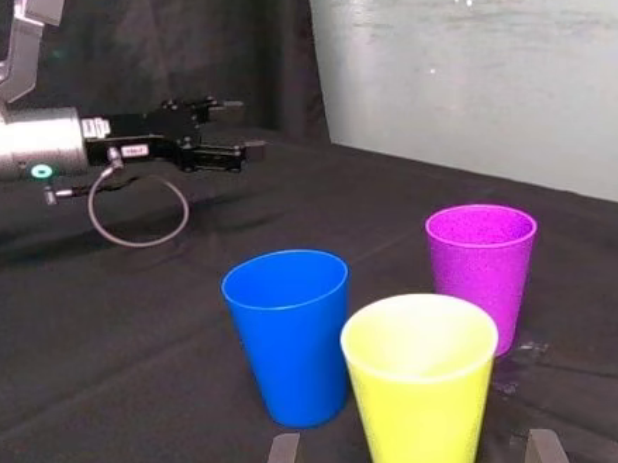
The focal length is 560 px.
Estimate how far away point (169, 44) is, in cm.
87.9
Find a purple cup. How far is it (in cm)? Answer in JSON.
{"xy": [484, 268], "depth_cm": 30.3}
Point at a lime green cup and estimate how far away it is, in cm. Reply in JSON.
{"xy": [417, 349], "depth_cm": 25.8}
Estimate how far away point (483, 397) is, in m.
0.220
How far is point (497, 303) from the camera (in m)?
0.318
